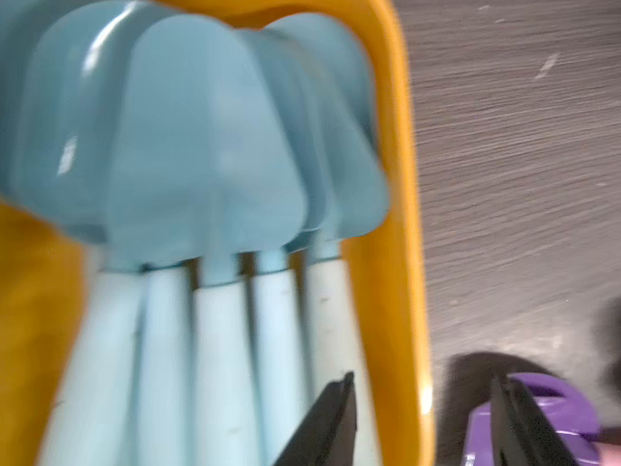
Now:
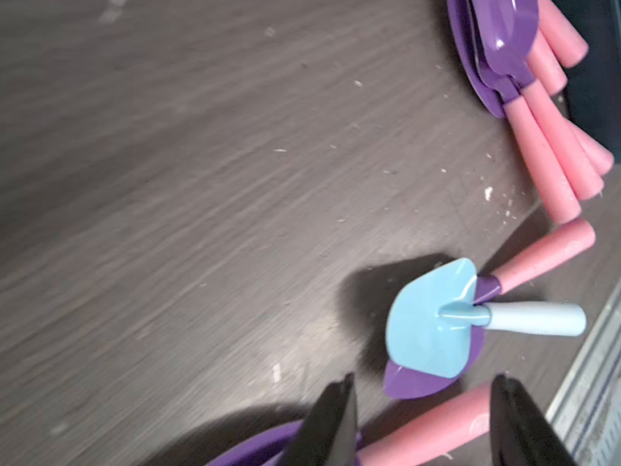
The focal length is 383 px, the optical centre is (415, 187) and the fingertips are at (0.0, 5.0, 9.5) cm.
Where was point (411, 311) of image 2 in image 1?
out of view
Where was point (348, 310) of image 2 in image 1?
[612, 324]
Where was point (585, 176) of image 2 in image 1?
out of view
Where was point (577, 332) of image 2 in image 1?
out of view
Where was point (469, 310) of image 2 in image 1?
out of view
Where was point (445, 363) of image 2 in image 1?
out of view
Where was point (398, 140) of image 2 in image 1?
out of view
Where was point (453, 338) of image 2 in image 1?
out of view
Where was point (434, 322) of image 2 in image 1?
out of view
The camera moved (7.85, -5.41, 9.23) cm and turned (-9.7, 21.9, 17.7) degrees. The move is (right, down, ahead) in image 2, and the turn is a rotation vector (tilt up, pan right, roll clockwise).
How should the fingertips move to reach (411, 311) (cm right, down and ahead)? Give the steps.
Match in image 1: out of view, so can't triangulate
Estimated depth ≈ 22.6 cm
Right of the camera ≈ -0.3 cm
Down from the camera ≈ 6.8 cm
Offset = (right, down, depth) - fingertips = (-0.3, 6.8, 22.6) - (0.0, 5.0, 9.5) = (-0.3, 1.8, 13.1) cm
Would the fingertips close on that exact spot? no
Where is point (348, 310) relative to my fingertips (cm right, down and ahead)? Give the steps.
Match in image 1: (612, 324)
Lens distortion: small
With the camera's turn undone = (612, 324) rotated by (9.7, -21.9, -17.7) degrees = (467, 208)
Disparity in x = 467 - 348 = 119 px
Pixels from centre = 467 - 415 = 52 px
Depth = (focal length * move right - pixels from centre * move ahead) / disparity = (383 * 7.85 - 52 * 9.23) / 119 = (3006.55 - 479.96) / 119 = 2526.59 / 119 = 21.2 cm
Right of the camera ≈ -3.7 cm
Down from the camera ≈ 6.4 cm
Offset = (right, down, depth) - fingertips = (-3.7, 6.4, 21.2) - (0.0, 5.0, 9.5) = (-3.7, 1.4, 11.7) cm
Would the fingertips close on that exact spot? no
